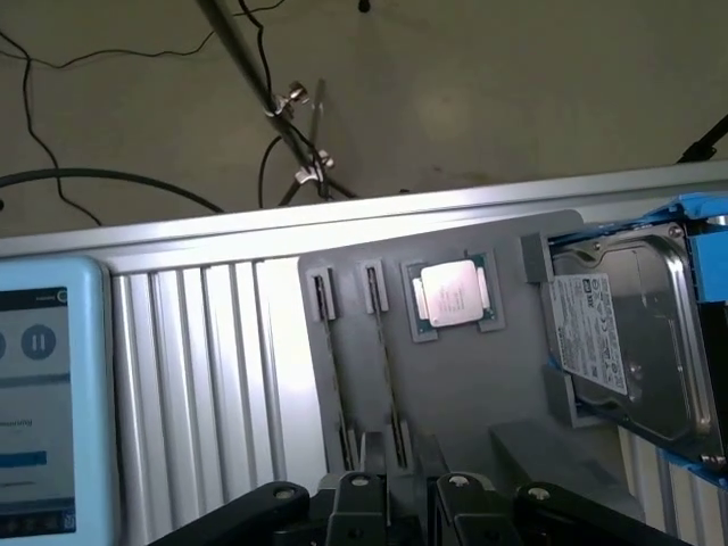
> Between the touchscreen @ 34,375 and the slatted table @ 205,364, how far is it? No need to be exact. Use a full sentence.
The vector from the slatted table @ 205,364 to the touchscreen @ 34,375 has a length of 11 centimetres.
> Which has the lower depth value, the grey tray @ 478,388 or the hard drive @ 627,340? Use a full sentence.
Between the grey tray @ 478,388 and the hard drive @ 627,340, the one closer to the camera is the hard drive.
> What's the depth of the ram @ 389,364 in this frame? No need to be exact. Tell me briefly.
From the lens, the ram @ 389,364 is about 32 centimetres away.
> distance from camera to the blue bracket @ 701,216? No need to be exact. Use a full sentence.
Along the camera's viewing axis, the blue bracket @ 701,216 is 16 centimetres out.
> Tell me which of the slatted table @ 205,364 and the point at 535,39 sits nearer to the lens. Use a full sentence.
Between the slatted table @ 205,364 and the point at 535,39, the one closer to the camera is the slatted table @ 205,364.
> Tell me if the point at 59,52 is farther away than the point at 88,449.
Yes.
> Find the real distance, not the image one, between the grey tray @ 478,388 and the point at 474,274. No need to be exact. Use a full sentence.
The actual distance between the grey tray @ 478,388 and the point at 474,274 is close to 8 centimetres.
